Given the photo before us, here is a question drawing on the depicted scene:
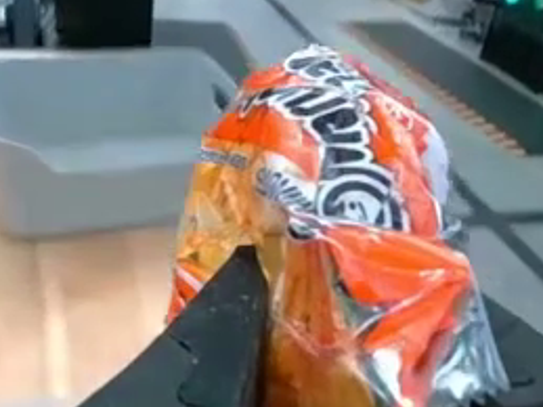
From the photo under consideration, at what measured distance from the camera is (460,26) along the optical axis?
387.7 cm

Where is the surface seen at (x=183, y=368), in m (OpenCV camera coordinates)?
(-0.009, 0.016, 0.067)

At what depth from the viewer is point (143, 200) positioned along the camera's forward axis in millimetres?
475

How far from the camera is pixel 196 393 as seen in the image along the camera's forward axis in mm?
63

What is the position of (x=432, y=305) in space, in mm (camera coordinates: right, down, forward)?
(18, 11, 79)

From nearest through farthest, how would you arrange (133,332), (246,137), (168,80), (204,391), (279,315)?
1. (204,391)
2. (279,315)
3. (246,137)
4. (133,332)
5. (168,80)

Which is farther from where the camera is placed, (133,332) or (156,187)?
(156,187)

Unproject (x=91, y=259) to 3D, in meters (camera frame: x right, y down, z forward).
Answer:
(-0.121, 0.037, 0.452)

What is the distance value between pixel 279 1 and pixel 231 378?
393.8cm

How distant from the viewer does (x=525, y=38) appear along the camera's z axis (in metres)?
3.29

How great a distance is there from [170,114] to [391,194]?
51.2 centimetres

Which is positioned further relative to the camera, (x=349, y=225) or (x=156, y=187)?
(x=156, y=187)

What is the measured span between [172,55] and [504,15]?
319.8cm

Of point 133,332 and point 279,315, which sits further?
point 133,332

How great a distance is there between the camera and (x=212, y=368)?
6.7cm

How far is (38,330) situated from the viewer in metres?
0.39

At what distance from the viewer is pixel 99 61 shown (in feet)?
1.77

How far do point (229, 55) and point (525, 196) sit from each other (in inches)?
55.24

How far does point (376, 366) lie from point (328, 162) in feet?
0.11

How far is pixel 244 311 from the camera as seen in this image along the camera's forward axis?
0.08m

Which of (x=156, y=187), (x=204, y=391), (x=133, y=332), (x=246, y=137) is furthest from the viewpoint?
(x=156, y=187)

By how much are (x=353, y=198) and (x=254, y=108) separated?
0.03 metres

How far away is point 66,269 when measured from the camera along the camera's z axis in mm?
440
